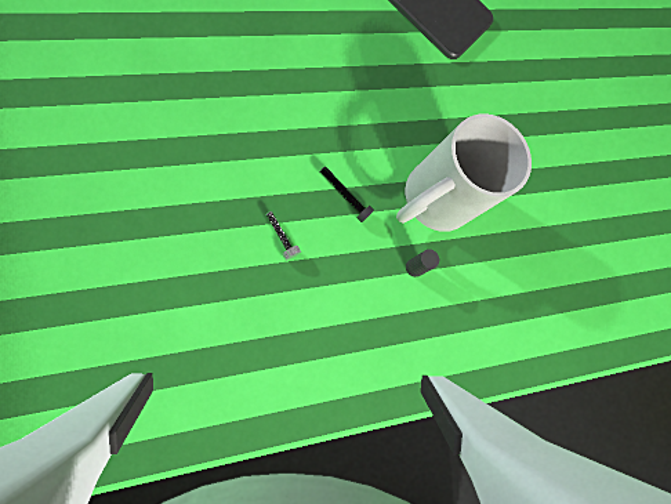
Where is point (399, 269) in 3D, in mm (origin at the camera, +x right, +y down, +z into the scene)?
(54, 16, 457)

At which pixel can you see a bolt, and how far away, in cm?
[283, 239], 42.6 cm

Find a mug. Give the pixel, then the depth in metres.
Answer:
[482, 162], 0.467 metres

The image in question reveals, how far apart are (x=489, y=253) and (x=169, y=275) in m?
0.276

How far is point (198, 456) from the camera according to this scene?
14.69 inches

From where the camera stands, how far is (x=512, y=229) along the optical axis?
19.65 inches

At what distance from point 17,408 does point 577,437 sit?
1.487 m

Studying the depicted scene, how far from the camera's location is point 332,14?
0.506 m

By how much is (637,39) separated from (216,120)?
1.529ft

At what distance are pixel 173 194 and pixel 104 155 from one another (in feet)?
0.195

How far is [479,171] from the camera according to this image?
0.476 m

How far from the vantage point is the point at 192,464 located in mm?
371

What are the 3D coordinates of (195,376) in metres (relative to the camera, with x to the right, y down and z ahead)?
(-0.103, 0.092, 0.387)

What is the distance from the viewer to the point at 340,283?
1.439ft

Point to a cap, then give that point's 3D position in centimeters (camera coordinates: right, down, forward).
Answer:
(423, 263), at (6.9, 0.9, 43.0)

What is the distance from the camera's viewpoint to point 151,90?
1.435 ft

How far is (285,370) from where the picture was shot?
407mm
